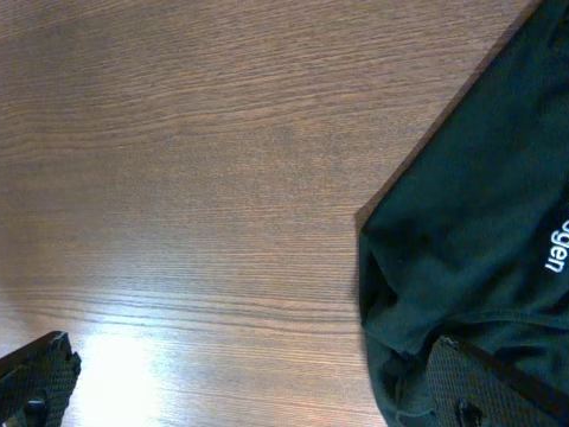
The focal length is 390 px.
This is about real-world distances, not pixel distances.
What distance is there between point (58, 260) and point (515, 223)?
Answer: The distance is about 38.4 cm.
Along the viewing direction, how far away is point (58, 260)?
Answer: 35.9 cm, roughly.
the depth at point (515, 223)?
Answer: The camera is 25.9 cm from point (515, 223).
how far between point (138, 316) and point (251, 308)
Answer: It's about 11.5 cm.
